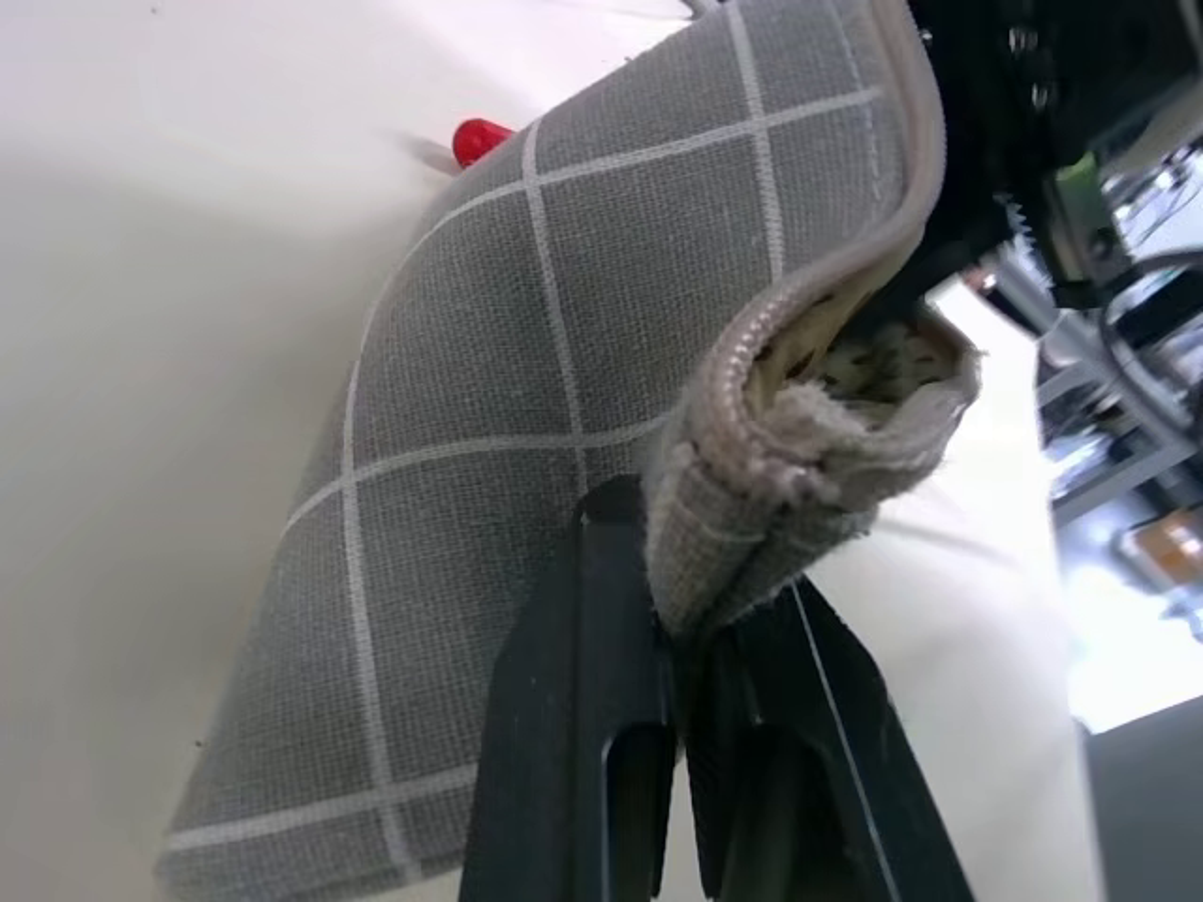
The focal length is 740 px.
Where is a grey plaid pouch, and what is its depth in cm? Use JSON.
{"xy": [690, 226], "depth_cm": 10.4}
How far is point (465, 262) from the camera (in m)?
0.113
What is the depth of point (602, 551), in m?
0.072
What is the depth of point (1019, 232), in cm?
14.2
